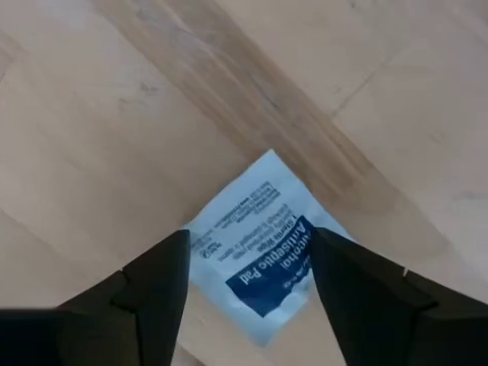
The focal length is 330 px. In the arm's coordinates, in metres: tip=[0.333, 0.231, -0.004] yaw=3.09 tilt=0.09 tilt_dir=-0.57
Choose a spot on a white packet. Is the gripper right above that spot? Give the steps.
White packet: pixel (263, 239)
Where the gripper would land: (248, 241)
Offset right in the picture ≈ 0.004 m
Offset up in the picture ≈ 0.004 m
Picture right, in the arm's axes = (cos(yaw), sin(yaw)) = (cos(3.09), sin(3.09)) = (-0.999, 0.052)
Picture up, in the arm's axes = (-sin(yaw), cos(yaw)) = (-0.052, -0.999)
Move = offset right × picture right + offset up × picture up = 0.004 × (-0.999, 0.052) + 0.004 × (-0.052, -0.999) = (-0.004, -0.004) m
Target = tip + move = (0.333, 0.231) + (-0.004, -0.004) = (0.329, 0.227) m
Distance to move = √((-0.004)² + (-0.004)²) = 0.006 m
Lined up (within 0.02 m)? 0.006 < 0.02, so yes
